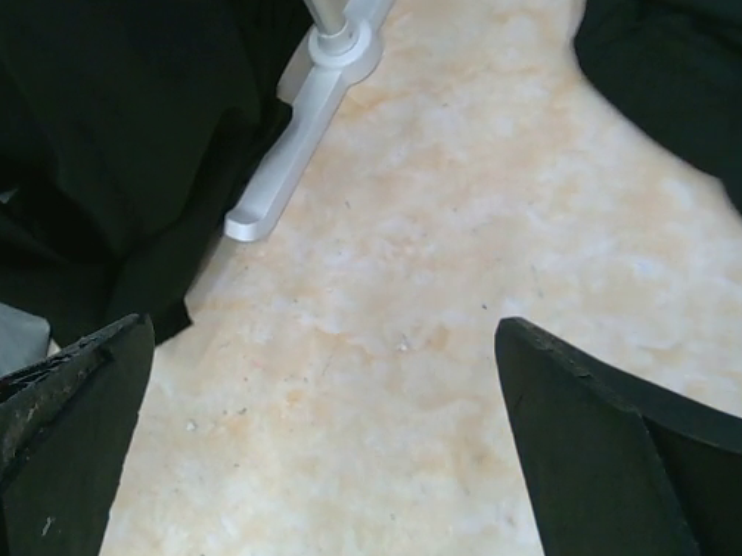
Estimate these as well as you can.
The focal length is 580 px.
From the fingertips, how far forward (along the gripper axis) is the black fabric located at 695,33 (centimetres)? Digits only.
26.7
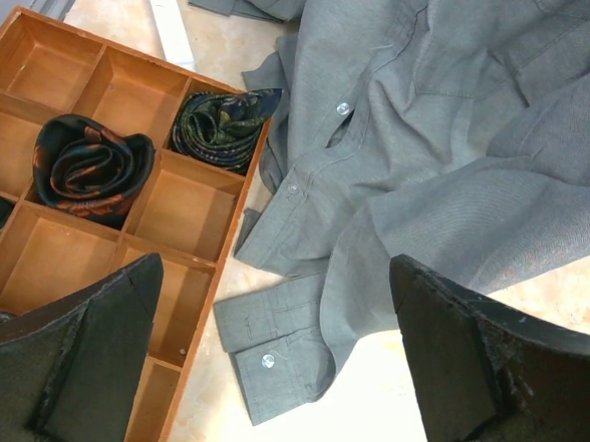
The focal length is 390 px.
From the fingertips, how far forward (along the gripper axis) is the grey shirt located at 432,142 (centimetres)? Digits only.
15.9
